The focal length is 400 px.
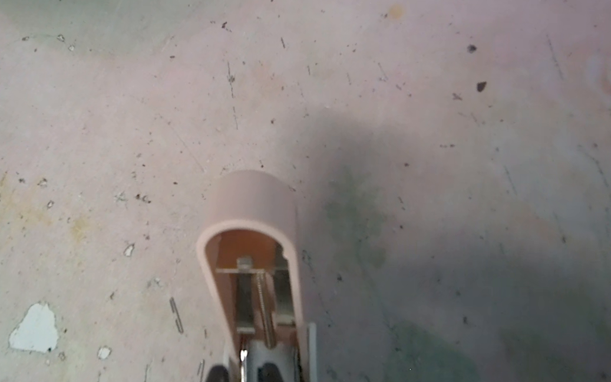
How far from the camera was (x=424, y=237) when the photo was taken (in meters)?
0.149

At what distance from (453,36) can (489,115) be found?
3.4 centimetres

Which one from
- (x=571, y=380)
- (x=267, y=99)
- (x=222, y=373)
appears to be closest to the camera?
(x=222, y=373)

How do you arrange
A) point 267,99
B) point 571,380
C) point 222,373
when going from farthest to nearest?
point 267,99 > point 571,380 > point 222,373

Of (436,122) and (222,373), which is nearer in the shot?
(222,373)

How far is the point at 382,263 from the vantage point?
148mm

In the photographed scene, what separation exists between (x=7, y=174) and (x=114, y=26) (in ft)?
0.270

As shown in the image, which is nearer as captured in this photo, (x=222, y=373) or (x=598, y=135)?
(x=222, y=373)

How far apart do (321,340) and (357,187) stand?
52mm

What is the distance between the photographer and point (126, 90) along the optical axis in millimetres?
168

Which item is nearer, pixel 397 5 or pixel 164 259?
pixel 164 259

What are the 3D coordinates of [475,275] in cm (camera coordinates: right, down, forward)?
(5.4, 2.5, 14.6)

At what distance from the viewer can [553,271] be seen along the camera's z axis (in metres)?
0.146

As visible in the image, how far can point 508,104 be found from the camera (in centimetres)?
16.0

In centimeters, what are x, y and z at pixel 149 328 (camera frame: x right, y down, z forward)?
(-5.9, 4.8, 14.5)

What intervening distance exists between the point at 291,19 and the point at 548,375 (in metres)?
0.148

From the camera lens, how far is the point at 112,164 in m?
0.160

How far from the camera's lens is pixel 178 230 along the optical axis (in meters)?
0.153

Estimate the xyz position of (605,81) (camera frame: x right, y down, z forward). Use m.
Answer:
(0.104, -0.038, 0.160)

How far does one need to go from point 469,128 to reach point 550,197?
0.033 meters

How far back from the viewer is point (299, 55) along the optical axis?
0.551 feet

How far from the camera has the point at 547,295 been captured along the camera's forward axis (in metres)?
0.145

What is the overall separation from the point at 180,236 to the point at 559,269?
0.129m
